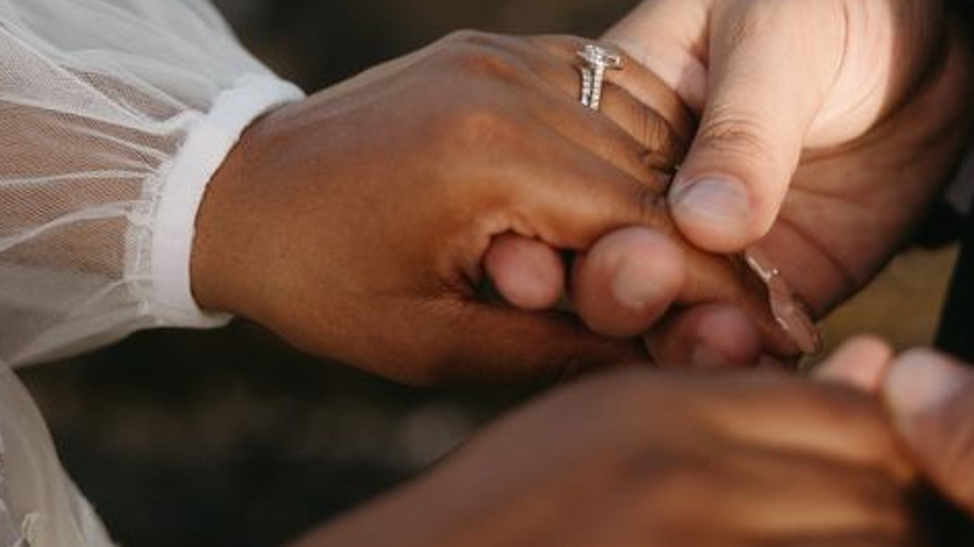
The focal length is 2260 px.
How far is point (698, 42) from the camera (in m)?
0.629
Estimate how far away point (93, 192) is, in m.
0.556
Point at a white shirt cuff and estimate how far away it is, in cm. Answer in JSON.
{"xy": [192, 188], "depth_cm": 56.0}
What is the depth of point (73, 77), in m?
0.555
